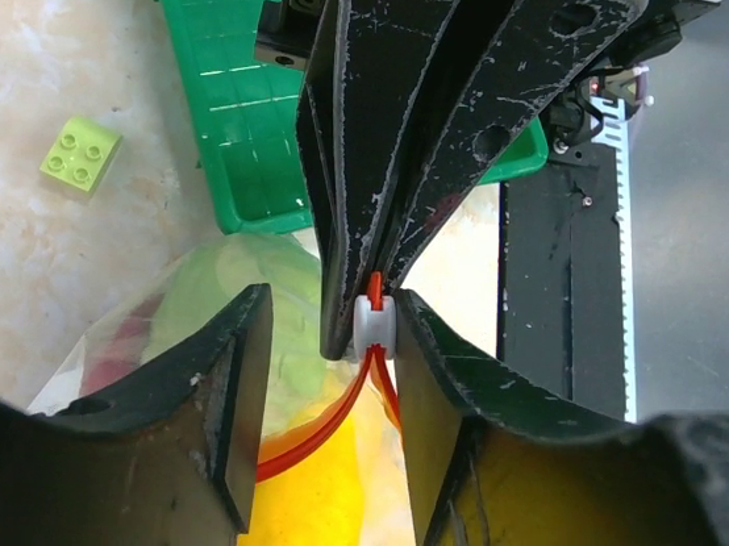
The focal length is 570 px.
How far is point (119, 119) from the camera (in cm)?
38.4
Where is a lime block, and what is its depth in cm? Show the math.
Location: (82, 155)
Edges: (66, 183), (95, 124)
Size in pixels = √((95 - 66)² + (183 - 124)²) = 66 px
Physical size ≈ 4.2 cm
Distance = focal length · physical size / size in pixels = 570 · 4.2 / 66 = 36.3 cm
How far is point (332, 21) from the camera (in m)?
0.128
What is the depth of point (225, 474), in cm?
8.9
